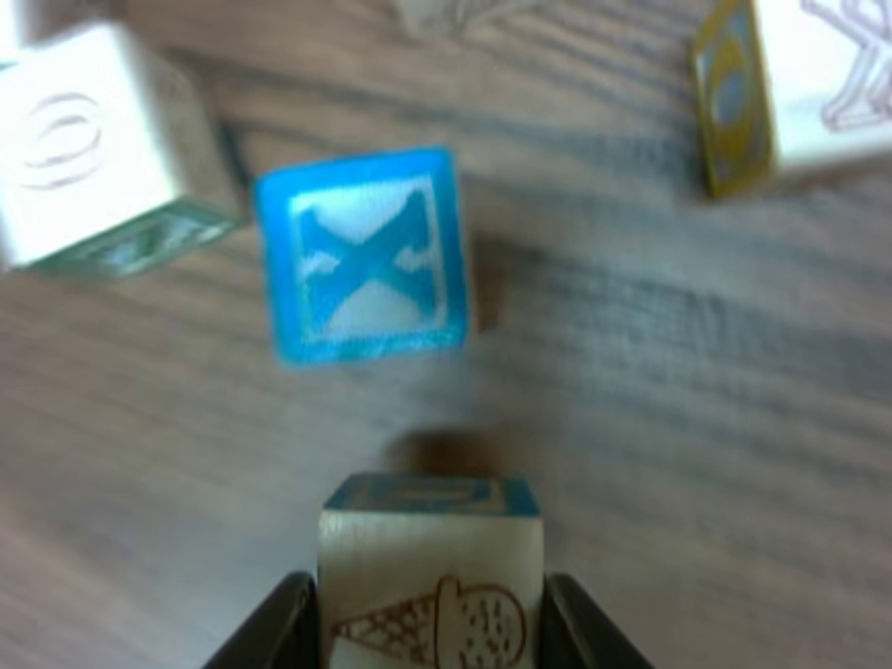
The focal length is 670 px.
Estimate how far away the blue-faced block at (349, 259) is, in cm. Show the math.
Real size ≈ 3.0 cm
Endpoints: (268, 271), (463, 243)
Size in the image = sqrt((463 - 268)^2 + (271 - 243)^2) = 197 px
Distance = focal length * real size / size in the image = 670 * 3.0 / 197 = 10.2 cm
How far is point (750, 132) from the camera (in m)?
0.100
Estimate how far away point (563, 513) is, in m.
0.130
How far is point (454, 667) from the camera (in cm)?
8.1
